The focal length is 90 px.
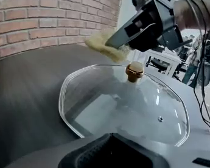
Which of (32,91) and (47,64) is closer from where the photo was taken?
(32,91)

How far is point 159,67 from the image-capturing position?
185.8 cm

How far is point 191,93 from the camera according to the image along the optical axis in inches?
10.35

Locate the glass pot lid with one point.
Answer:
(122, 110)

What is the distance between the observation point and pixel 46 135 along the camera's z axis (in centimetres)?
10.9

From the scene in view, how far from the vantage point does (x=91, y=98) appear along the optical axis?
0.609 feet

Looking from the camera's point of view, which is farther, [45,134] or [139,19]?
[139,19]

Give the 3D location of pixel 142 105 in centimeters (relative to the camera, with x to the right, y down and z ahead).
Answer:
(8.0, 4.5, 18.4)

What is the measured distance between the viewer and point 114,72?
0.303 m

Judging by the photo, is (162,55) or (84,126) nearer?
(84,126)

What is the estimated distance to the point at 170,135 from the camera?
122 millimetres

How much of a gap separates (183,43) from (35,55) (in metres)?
0.540

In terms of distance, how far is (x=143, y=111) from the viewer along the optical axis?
16.9 cm

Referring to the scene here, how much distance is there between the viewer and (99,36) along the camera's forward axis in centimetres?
18.8

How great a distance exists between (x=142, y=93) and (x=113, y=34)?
6.02 inches

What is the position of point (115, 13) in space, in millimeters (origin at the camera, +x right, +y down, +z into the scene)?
(105, -776, 869)

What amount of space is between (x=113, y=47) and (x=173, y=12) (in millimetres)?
131

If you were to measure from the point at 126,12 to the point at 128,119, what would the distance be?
3.732ft
